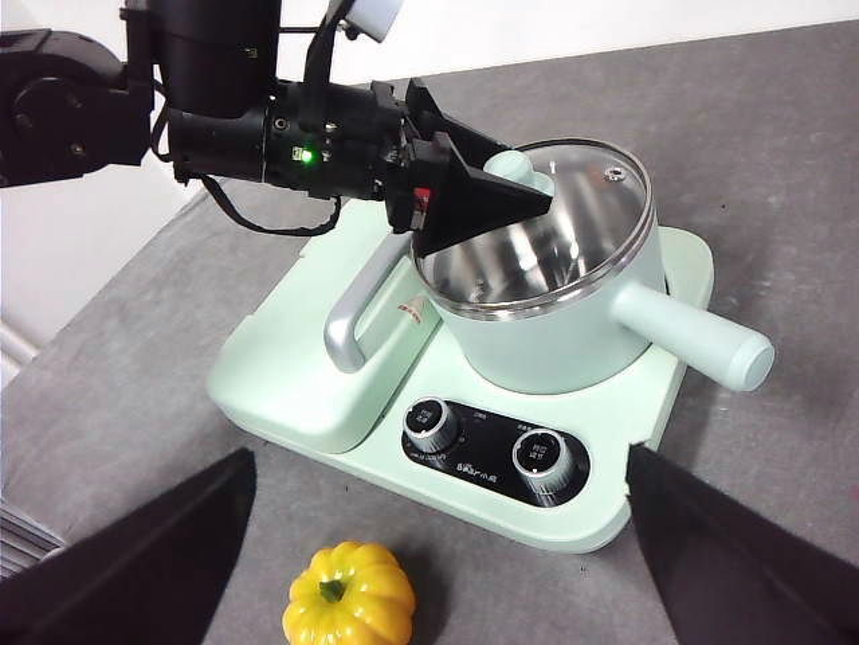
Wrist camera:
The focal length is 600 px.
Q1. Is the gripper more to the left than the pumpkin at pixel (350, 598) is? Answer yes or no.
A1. No.

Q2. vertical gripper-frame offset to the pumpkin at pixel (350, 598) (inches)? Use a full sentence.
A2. The up/down move of the end effector in its own frame that lines it up with the pumpkin at pixel (350, 598) is 8.5 inches down.

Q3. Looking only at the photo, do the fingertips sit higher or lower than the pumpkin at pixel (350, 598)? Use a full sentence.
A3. The fingertips are higher in the photo.

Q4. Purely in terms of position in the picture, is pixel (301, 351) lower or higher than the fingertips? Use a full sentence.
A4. Pixel (301, 351) is higher in the picture.

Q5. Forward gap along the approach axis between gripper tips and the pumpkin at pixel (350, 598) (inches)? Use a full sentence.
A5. Counting only the direction the gripper points, the pumpkin at pixel (350, 598) is ahead of the jaw tips by 6.9 inches.

